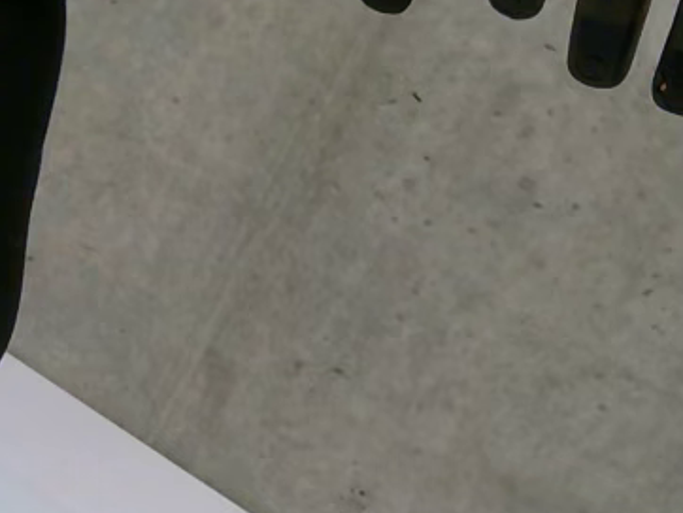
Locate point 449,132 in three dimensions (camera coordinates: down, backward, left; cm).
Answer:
(-11.1, -68.0, -9.9)

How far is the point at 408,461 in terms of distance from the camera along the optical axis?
0.683m

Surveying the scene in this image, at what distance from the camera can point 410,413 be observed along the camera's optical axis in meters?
0.683

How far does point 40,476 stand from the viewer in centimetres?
60.3

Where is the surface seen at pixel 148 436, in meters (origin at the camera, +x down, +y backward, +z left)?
(0.183, -0.748, 0.195)

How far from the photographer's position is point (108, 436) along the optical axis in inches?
28.51

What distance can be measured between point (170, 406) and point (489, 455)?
0.318 meters

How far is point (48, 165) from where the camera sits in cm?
78.3

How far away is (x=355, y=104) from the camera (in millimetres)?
702

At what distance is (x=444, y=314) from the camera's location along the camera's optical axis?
677 mm

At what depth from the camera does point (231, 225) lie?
2.399ft

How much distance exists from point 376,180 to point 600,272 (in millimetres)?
218

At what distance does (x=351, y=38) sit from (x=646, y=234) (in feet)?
1.050

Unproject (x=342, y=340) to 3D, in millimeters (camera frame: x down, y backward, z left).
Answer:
(80, -701, -1)

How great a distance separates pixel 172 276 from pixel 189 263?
0.89 inches

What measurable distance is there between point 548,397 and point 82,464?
1.367ft

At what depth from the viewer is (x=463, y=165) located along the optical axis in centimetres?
67.6

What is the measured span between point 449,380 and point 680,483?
21.8 cm
